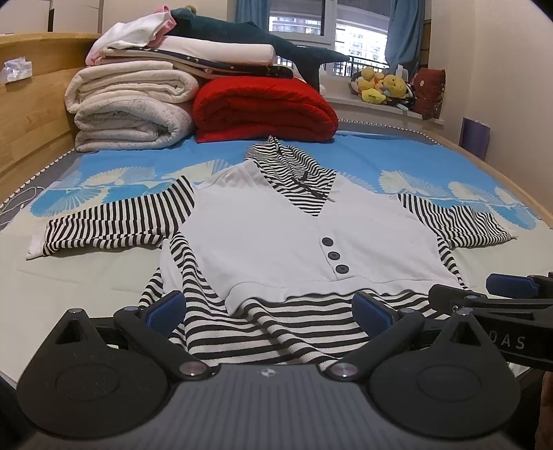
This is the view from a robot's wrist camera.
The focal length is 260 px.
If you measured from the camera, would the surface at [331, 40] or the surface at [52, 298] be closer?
the surface at [52, 298]
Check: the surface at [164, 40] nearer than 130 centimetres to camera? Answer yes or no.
yes
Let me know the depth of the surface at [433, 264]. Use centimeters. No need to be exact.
about 37 centimetres
